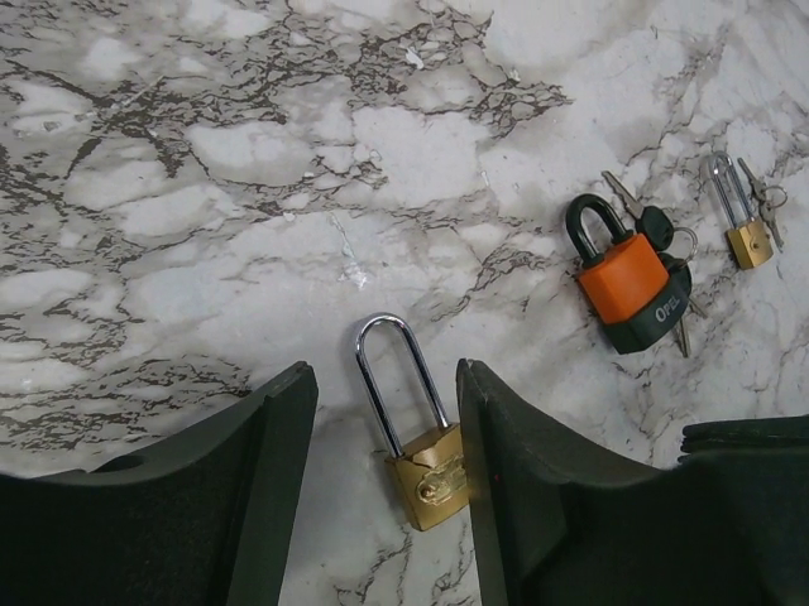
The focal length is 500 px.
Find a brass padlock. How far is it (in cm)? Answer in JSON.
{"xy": [748, 239], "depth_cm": 29.4}
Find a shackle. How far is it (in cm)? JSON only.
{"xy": [381, 318], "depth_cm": 17.6}
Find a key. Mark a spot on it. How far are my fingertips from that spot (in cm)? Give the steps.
Where the fingertips would meet: pixel (385, 371), depth ~ 14.9 cm
Key: pixel (652, 224), depth ~ 25.8 cm
Forward = object depth - fingertip depth = 25.8 - 14.9 = 10.9 cm
Right of the fingertips ~ 13.5 cm
Down from the fingertips ~ -6.3 cm
Straight-line distance = sqrt(forward**2 + right**2 + down**2) = sqrt(10.9**2 + 13.5**2 + (-6.3)**2) = 18.5 cm
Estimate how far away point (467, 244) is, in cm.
20.3
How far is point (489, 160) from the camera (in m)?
0.216
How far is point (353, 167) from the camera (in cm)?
18.3
